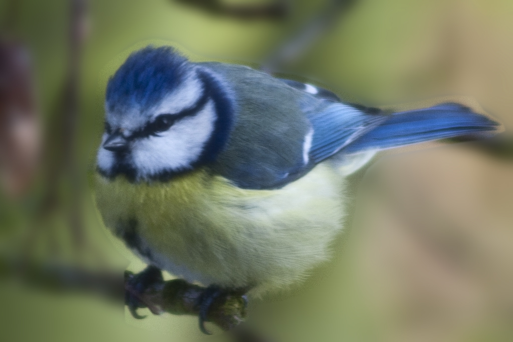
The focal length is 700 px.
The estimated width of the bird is 5.2 centimeters.
